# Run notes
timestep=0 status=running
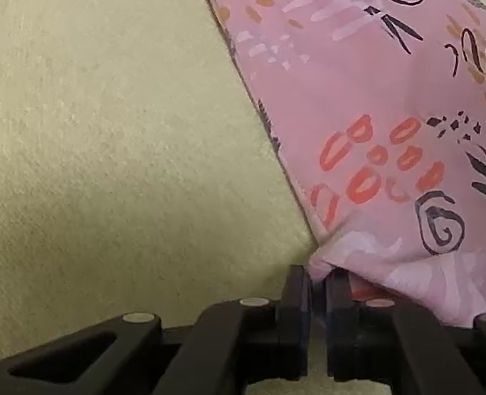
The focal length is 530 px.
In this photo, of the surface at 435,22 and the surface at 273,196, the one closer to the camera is the surface at 273,196.
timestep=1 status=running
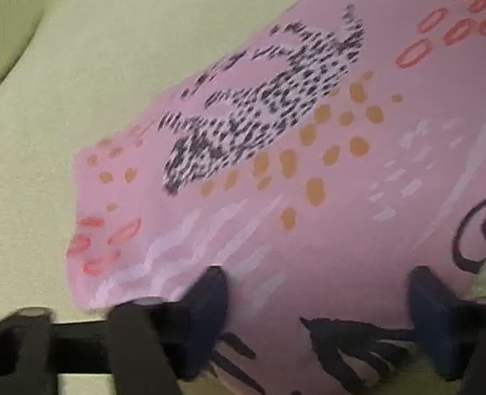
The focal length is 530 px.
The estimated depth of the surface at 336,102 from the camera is 23.2 cm.
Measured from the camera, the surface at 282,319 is 18.3 cm away.
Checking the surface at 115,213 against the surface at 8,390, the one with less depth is the surface at 8,390.
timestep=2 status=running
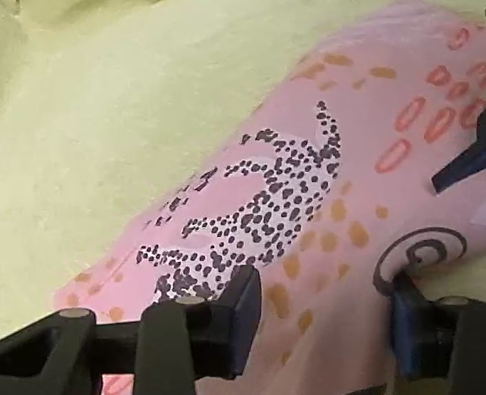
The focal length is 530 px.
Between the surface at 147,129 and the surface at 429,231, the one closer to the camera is the surface at 429,231.
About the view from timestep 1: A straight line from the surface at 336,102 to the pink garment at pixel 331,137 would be 2.1 cm long.
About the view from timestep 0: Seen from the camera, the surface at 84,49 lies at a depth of 20.7 cm.
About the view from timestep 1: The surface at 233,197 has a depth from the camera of 22.6 cm.
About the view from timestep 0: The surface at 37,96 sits 18.2 cm from the camera.
